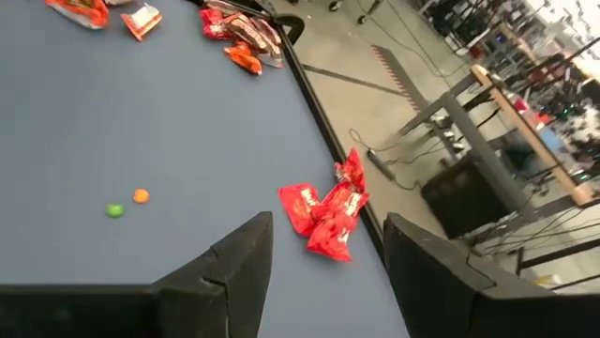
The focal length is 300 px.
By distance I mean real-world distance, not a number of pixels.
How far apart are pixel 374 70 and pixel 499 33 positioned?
320.0cm

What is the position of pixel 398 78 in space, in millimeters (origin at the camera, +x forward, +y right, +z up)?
(3697, 1189, 1124)

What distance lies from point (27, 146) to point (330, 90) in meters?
2.381

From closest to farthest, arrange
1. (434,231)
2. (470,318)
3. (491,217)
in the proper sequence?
(470,318) → (491,217) → (434,231)

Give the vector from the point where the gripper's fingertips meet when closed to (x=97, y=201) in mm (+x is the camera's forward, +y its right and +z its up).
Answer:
(203, -223, -14)

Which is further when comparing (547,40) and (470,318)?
(547,40)

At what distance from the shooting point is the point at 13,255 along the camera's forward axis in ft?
0.833

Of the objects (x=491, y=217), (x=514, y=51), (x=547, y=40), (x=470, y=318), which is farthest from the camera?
(x=514, y=51)

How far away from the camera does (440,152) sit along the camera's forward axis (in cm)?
315.9

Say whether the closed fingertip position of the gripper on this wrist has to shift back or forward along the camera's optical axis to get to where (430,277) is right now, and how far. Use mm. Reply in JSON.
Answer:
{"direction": "back", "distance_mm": 36}

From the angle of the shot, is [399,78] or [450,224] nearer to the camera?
[450,224]

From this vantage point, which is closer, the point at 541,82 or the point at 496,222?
the point at 496,222

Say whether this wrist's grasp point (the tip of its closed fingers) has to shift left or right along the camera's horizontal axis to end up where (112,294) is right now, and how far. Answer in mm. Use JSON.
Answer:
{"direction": "left", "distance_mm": 32}

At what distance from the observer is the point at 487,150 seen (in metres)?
2.301

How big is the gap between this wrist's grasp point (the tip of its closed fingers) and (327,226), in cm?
34.1

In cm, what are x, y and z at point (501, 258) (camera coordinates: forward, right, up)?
(258.6, 171.7, -76.0)

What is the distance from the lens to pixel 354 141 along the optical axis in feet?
7.628

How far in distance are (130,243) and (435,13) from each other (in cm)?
741.5

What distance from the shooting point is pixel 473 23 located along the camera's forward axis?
5563 mm

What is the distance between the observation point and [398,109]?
3.173 m

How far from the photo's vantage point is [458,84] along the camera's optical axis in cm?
258.6

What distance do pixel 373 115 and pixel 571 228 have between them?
211.7 cm

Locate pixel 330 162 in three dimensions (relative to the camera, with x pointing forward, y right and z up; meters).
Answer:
(0.574, 0.054, 0.014)

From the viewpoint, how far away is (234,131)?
47.6 cm

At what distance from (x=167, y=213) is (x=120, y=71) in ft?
0.715

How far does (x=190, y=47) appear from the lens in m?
0.521

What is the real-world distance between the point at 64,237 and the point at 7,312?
313 millimetres
